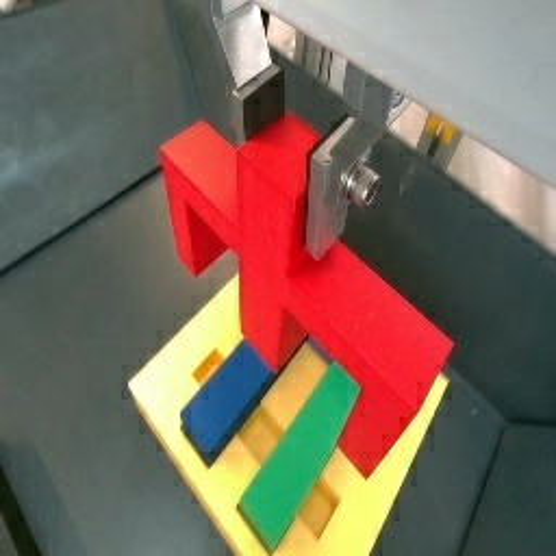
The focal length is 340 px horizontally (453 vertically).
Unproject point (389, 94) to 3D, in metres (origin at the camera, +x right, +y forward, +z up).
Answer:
(0.035, 0.101, 0.041)

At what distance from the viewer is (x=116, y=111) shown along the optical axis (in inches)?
19.58

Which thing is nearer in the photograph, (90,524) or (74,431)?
(90,524)

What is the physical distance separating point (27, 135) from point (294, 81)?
351mm

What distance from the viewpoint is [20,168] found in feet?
1.41

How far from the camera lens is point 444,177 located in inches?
14.35

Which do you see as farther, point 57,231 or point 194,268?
point 57,231

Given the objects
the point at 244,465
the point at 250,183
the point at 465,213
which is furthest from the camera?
the point at 465,213

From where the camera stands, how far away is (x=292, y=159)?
13.3 cm

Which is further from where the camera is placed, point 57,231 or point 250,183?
point 57,231

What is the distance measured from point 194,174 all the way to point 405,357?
12.2cm

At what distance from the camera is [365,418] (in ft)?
0.49

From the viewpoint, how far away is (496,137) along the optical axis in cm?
6.3

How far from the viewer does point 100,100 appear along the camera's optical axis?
486 mm

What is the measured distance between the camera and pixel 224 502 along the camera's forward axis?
0.921 feet

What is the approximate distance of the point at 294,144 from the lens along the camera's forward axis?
13.8 centimetres

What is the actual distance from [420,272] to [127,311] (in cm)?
36.2

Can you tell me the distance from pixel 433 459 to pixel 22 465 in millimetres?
421

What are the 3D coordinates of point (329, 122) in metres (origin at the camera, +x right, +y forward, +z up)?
(0.072, 0.425, 0.146)

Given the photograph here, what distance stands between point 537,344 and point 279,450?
0.28 meters

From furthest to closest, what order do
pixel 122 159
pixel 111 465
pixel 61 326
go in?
pixel 122 159 > pixel 61 326 > pixel 111 465

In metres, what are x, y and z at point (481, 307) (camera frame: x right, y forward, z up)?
(0.235, 0.377, -0.025)

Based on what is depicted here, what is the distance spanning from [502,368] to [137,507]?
404mm
